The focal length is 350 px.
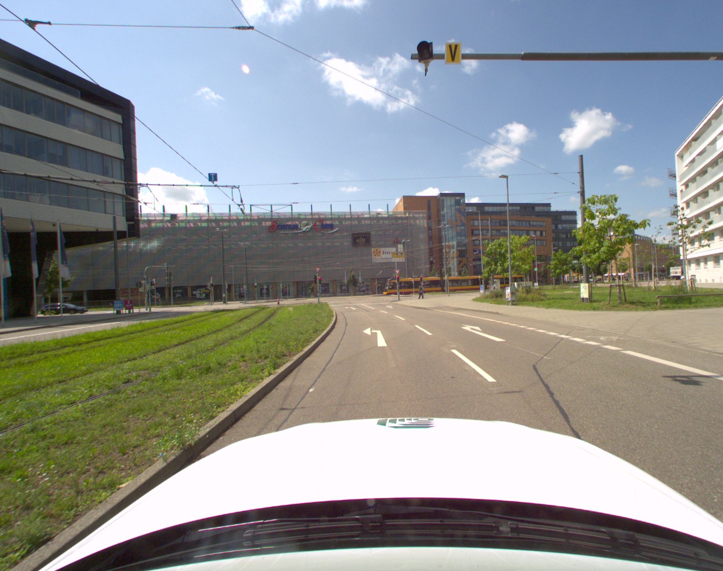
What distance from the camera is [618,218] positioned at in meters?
16.5

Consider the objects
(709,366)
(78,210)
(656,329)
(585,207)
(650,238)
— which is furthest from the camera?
(78,210)

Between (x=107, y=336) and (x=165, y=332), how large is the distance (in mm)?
1927

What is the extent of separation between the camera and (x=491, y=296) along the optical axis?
31.6 meters

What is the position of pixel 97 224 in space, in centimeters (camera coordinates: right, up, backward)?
(-2495, 578, -3670)

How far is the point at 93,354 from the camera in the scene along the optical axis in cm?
968

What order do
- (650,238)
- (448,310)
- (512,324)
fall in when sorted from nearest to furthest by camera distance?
(512,324) < (448,310) < (650,238)

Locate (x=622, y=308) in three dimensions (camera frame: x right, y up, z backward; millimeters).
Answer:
(12648, -1089, -15461)

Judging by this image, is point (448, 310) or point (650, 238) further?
point (650, 238)

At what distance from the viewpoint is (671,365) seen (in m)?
5.75

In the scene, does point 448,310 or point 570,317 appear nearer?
point 570,317

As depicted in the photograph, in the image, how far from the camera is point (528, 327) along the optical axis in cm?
1207

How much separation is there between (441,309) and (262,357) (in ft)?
63.1

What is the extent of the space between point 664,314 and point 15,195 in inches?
1772

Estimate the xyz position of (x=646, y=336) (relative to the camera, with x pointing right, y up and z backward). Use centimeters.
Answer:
(794, -139, -881)

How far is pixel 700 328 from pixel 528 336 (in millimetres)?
4663

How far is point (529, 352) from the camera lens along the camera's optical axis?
7544mm

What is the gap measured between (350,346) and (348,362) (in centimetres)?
210

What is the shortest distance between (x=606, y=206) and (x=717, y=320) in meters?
9.04

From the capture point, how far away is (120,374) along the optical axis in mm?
7191

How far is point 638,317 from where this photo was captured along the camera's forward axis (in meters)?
12.0

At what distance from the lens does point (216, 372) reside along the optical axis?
679 cm
